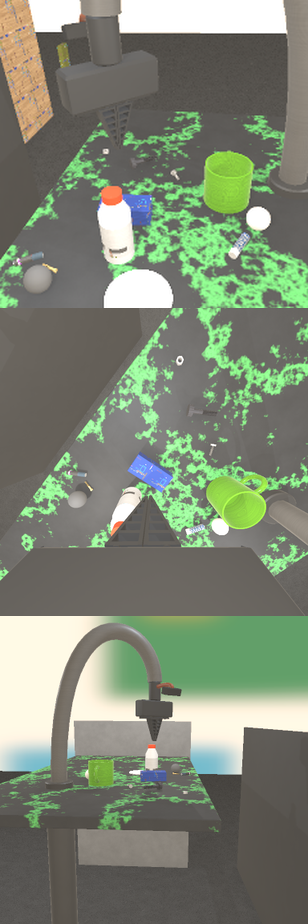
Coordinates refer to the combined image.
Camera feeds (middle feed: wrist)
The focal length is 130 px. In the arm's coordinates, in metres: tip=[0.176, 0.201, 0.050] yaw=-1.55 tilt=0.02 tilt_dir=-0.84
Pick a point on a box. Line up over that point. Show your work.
Box: at (150, 472)
Where the gripper would land: (150, 472)
Error right in the picture ≈ 0.001 m
Error up in the picture ≈ 0.001 m
Picture right, in the arm's axes = (cos(yaw), sin(yaw)) = (cos(-1.55), sin(-1.55)) = (0.021, -1.000)
Picture up, in the arm's axes = (-sin(yaw), cos(yaw)) = (1.000, 0.021)
Move = error right × picture right + error up × picture up = 0.001 × (0.021, -1.000) + 0.001 × (1.000, 0.021) = (0.001, -0.001) m
Target = tip + move = (0.176, 0.201) + (0.001, -0.001) = (0.177, 0.200) m
Distance to move = √(0.001² + (-0.001)²) = 0.001 m
Lined up before the move (within 0.02 m)? 0.001 < 0.02, so yes
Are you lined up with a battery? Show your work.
Battery: at (76, 473)
Where the gripper would land: (150, 472)
Error right in the picture ≈ -0.177 m
Error up in the picture ≈ -0.009 m
Picture right, in the arm's axes = (cos(yaw), sin(yaw)) = (cos(-1.55), sin(-1.55)) = (0.021, -1.000)
Picture up, in the arm's axes = (-sin(yaw), cos(yaw)) = (1.000, 0.021)
Move = error right × picture right + error up × picture up = -0.177 × (0.021, -1.000) + (-0.009) × (1.000, 0.021) = (-0.013, 0.177) m
Target = tip + move = (0.176, 0.201) + (-0.013, 0.177) = (0.163, 0.378) m
Distance to move = √((-0.013)² + 0.177²) = 0.177 m
Lined up (within 0.02 m)? 0.177 ≥ 0.02, so no
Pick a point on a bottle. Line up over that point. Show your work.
Bottle: at (125, 506)
Where the gripper would land: (150, 472)
Error right in the picture ≈ -0.047 m
Error up in the picture ≈ -0.050 m
Picture right, in the arm's axes = (cos(yaw), sin(yaw)) = (cos(-1.55), sin(-1.55)) = (0.021, -1.000)
Picture up, in the arm's axes = (-sin(yaw), cos(yaw)) = (1.000, 0.021)
Move = error right × picture right + error up × picture up = -0.047 × (0.021, -1.000) + (-0.050) × (1.000, 0.021) = (-0.051, 0.046) m
Target = tip + move = (0.176, 0.201) + (-0.051, 0.046) = (0.125, 0.247) m
Distance to move = √((-0.051)² + 0.046²) = 0.069 m
Lined up before the move (within 0.02 m)? 0.069 ≥ 0.02, so no
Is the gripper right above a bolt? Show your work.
Bolt: at (212, 449)
Where the gripper would land: (150, 472)
Error right in the picture ≈ 0.141 m
Error up in the picture ≈ 0.046 m
Picture right, in the arm's axes = (cos(yaw), sin(yaw)) = (cos(-1.55), sin(-1.55)) = (0.021, -1.000)
Picture up, in the arm's axes = (-sin(yaw), cos(yaw)) = (1.000, 0.021)
Move = error right × picture right + error up × picture up = 0.141 × (0.021, -1.000) + 0.046 × (1.000, 0.021) = (0.049, -0.140) m
Target = tip + move = (0.176, 0.201) + (0.049, -0.140) = (0.225, 0.061) m
Distance to move = √(0.049² + (-0.140)²) = 0.148 m
Lined up (within 0.02 m)? 0.148 ≥ 0.02, so no
